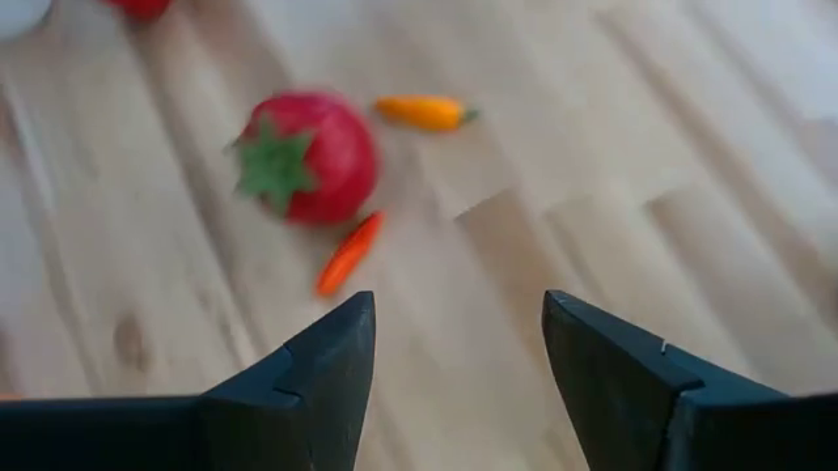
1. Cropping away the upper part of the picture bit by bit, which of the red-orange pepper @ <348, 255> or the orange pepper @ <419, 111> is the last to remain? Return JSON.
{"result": "the red-orange pepper"}
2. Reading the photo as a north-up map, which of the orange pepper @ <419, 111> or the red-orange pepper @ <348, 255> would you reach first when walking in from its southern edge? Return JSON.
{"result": "the red-orange pepper"}
